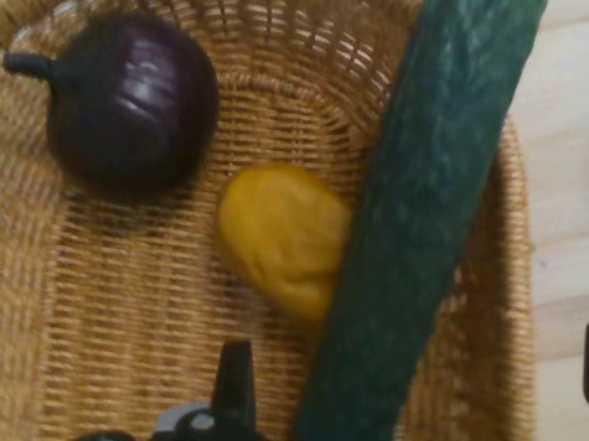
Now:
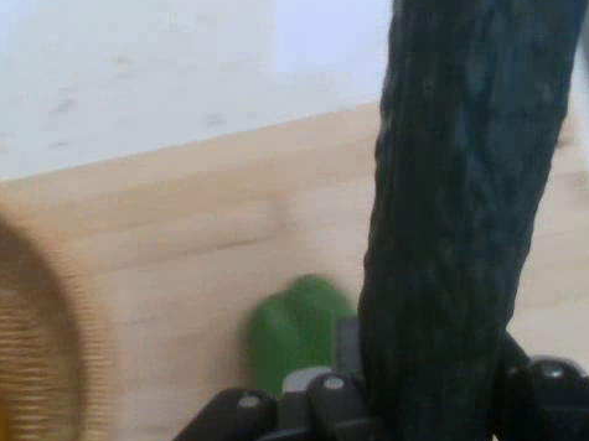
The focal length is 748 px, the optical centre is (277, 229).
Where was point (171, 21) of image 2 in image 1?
out of view
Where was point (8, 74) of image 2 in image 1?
out of view
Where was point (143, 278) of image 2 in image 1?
hidden
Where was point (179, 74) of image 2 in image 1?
out of view
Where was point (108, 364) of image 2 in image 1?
[508, 131]
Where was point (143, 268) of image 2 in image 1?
hidden
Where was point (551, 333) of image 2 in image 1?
out of view
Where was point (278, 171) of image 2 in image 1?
out of view
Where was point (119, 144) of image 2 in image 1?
out of view
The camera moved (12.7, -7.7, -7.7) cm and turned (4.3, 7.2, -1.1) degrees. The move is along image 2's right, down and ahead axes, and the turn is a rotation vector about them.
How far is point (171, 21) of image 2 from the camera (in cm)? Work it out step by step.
In image 1: out of view, so can't triangulate
Depth by eye ≈ 48.6 cm
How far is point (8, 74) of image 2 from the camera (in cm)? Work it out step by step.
In image 1: out of view, so can't triangulate
Depth by eye ≈ 48.4 cm
